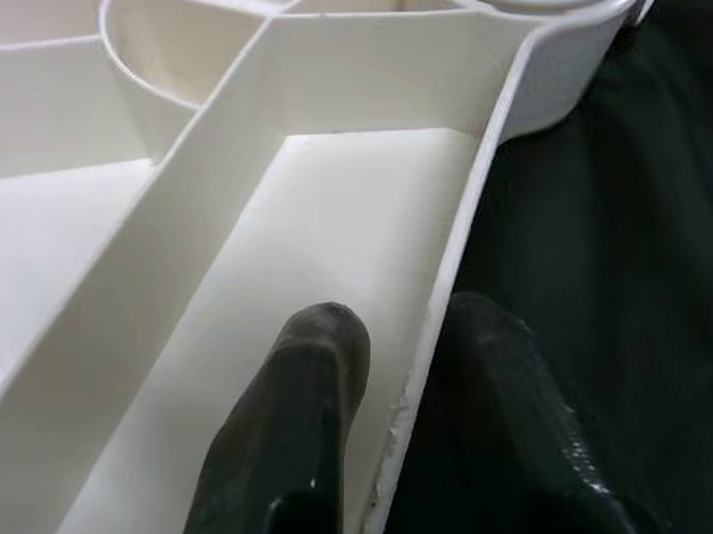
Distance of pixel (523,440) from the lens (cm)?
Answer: I'd say 6.0 cm.
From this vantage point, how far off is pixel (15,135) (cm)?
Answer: Roughly 16.2 cm.
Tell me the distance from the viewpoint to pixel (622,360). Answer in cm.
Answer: Depth: 12.3 cm.
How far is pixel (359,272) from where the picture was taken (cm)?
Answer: It's roughly 14.7 cm from the lens.
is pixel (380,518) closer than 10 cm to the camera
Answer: yep
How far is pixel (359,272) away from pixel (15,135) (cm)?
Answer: Close to 11.3 cm.
